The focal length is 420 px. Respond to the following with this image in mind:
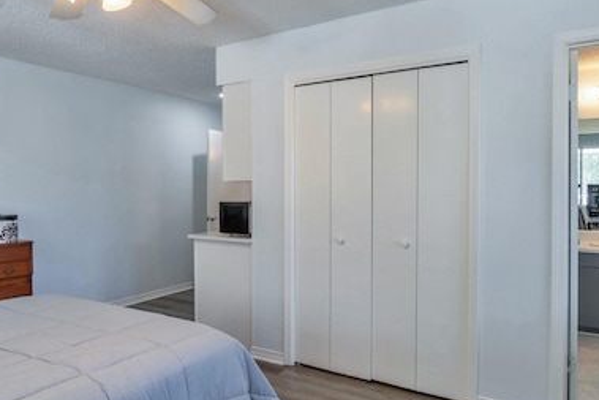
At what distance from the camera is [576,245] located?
231 centimetres

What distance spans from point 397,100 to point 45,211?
137 inches

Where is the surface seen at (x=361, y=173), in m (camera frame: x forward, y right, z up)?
(2.88, 0.43, 0.19)

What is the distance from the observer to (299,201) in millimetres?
3129

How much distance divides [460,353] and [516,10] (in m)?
2.04

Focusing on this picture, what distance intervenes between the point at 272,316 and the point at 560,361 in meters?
1.91

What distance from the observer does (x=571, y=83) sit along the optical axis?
90.0 inches

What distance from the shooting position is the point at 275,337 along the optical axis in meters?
3.25

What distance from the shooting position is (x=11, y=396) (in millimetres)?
1214

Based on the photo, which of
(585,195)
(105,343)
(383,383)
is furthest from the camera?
(585,195)

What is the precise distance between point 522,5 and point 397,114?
91 cm

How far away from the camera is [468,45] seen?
246cm

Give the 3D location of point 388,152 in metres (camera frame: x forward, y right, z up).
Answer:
(2.77, 0.60, 0.32)

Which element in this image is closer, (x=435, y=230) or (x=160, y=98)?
(x=435, y=230)

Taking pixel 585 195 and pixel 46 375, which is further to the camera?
pixel 585 195

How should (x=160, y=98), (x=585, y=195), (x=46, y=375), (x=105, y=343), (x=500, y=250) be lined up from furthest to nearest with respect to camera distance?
(x=160, y=98)
(x=585, y=195)
(x=500, y=250)
(x=105, y=343)
(x=46, y=375)

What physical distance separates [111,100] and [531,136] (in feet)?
13.7

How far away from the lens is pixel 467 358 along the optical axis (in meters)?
2.51

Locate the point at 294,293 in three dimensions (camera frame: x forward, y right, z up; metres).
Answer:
(3.16, -0.03, -0.71)

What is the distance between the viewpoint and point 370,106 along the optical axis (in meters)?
2.83

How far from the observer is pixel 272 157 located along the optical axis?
10.6 ft

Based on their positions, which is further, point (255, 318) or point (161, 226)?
point (161, 226)

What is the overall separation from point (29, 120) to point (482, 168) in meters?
3.98
